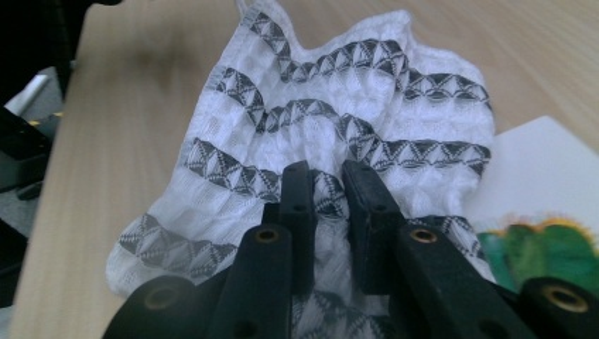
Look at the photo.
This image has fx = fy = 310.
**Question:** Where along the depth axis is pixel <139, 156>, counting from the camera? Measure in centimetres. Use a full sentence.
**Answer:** The estimated depth of pixel <139, 156> from the camera is 17cm.

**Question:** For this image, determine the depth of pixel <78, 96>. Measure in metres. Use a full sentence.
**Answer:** Pixel <78, 96> has a depth from the camera of 0.21m.

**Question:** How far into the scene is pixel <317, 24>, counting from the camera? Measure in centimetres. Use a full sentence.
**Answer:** In camera coordinates, pixel <317, 24> has a depth of 21cm.

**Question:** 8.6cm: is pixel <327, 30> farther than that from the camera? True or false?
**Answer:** True.

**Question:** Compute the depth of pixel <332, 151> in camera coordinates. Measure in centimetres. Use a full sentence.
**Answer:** Seen from the camera, pixel <332, 151> lies at a depth of 10cm.

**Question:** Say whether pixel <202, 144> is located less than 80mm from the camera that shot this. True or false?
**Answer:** False.

